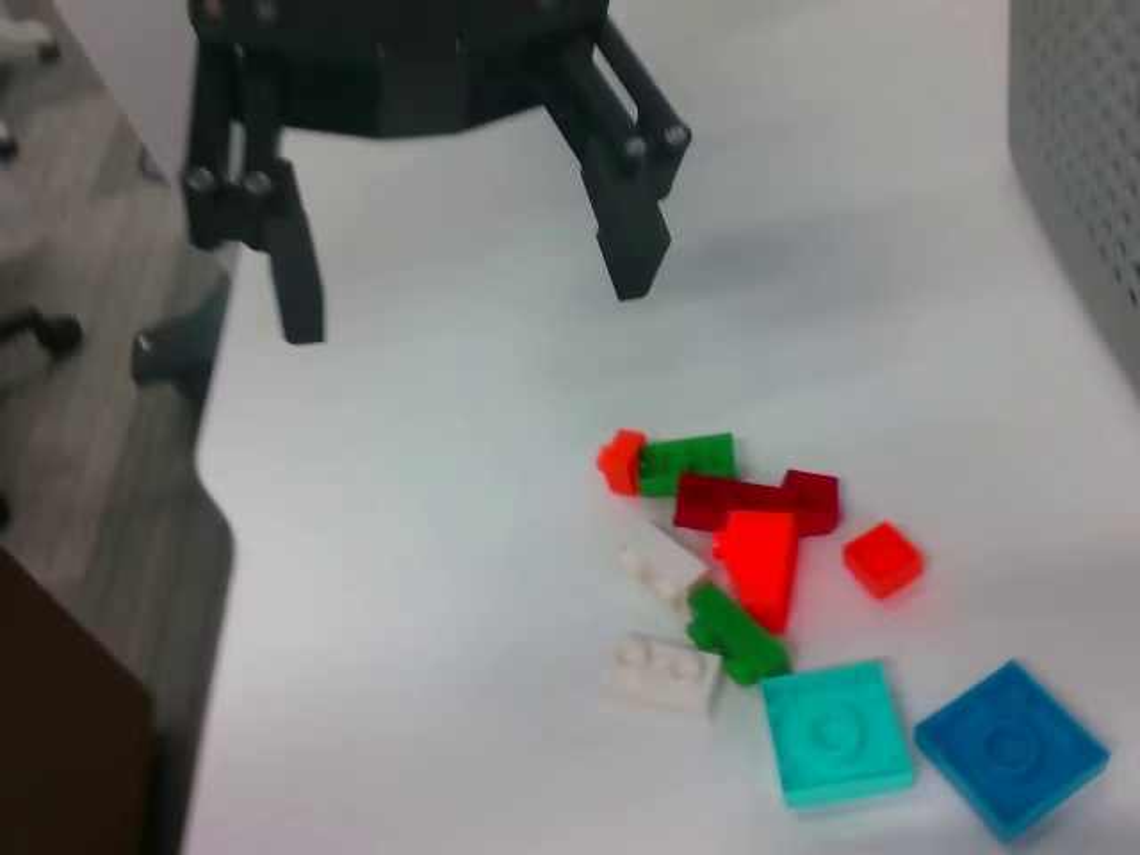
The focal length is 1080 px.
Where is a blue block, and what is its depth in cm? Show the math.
Pixel: (1007, 747)
Opposite edges: (960, 791), (1057, 705)
Span in the image = √((1057 − 960)² + (791 − 705)²) = 130 px
Actual span ≈ 3.2 cm
Distance from the camera = focal length × actual span ÷ span in the image = 1080 × 3.2 ÷ 130 = 26.6 cm
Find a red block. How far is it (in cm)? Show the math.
Pixel: (757, 542)
Opposite edges: (751, 615), (758, 512)
Span in the image = √((758 − 751)² + (615 − 512)²) = 103 px
Actual span ≈ 3.1 cm
Distance from the camera = focal length × actual span ÷ span in the image = 1080 × 3.1 ÷ 103 = 32.5 cm
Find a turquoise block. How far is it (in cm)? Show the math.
Pixel: (832, 720)
Opposite edges: (825, 671), (851, 798)
Span in the image = √((851 − 825)² + (798 − 671)²) = 130 px
Actual span ≈ 3.2 cm
Distance from the camera = focal length × actual span ÷ span in the image = 1080 × 3.2 ÷ 130 = 26.6 cm
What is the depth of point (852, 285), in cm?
39.1
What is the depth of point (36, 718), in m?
0.998
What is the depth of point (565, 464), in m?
0.370
